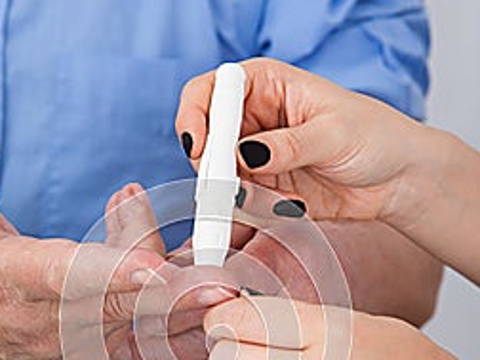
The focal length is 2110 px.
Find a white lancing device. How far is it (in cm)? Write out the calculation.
Location: (220, 168)
Edge pixels: (208, 263), (231, 63)
Apparent size = √((231 - 208)² + (263 - 63)²) = 201 px
True size ≈ 9.7 cm
Distance = focal length × true size / apparent size = 2110 × 9.7 / 201 = 101.8 cm
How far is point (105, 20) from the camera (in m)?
1.42
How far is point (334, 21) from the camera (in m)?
1.38
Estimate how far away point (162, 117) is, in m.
1.45
